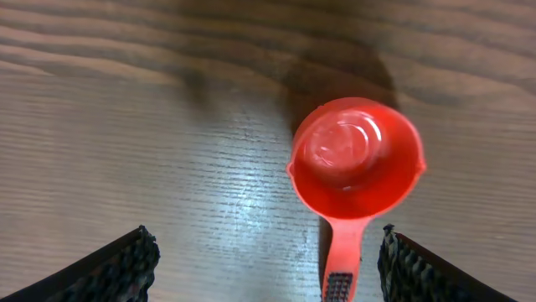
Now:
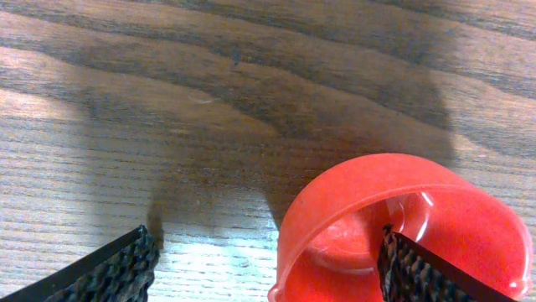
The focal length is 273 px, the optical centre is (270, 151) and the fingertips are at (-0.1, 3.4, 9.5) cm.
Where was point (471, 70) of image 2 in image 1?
[403, 54]
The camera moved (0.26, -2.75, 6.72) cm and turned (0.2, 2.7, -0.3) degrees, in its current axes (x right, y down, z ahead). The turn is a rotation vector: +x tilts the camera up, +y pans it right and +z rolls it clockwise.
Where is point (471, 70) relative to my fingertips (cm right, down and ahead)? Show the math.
Match in image 1: (403, 54)
Lens distortion: small
With the camera's turn undone = (403, 54) rotated by (-0.2, -2.7, 0.3) degrees = (388, 58)
Shift in x = 388 - 471 = -83 px
Pixels from centre = 388 - 270 = 118 px
Depth = (focal length * move right - pixels from centre * move ahead) / shift = (273 * 0.26 - 118 * 6.72) / (-83) = (70.98 - 792.96) / (-83) = -721.98 / (-83) = 8.7 cm
Right of the camera = (x - centre x) * depth / focal length = (471 - 270) * 8.7 / 273 = 6.4 cm
Down from the camera = (y - centre y) * depth / focal length = (70 - 151) * 8.7 / 273 = -2.6 cm
Offset = (right, down, depth) - fingertips = (6.4, -2.6, 8.7) - (-0.1, 3.4, 9.5) = (6.5, -6.0, -0.8) cm
Is that point where the fingertips would close? no
